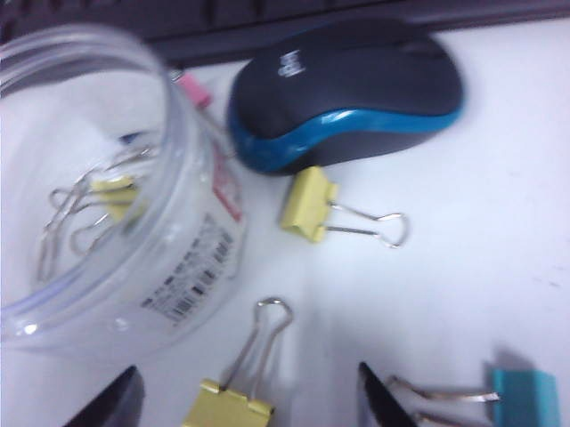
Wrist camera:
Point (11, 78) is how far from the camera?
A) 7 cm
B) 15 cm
B
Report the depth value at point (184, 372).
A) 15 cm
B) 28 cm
A
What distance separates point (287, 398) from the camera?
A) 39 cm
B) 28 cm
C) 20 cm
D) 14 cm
D
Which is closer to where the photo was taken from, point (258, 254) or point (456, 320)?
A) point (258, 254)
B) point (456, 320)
B
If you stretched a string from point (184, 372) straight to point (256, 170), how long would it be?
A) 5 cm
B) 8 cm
B
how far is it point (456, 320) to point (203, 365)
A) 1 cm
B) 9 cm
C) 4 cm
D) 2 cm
B
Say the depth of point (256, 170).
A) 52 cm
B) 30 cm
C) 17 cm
C
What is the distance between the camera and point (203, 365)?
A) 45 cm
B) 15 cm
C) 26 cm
B
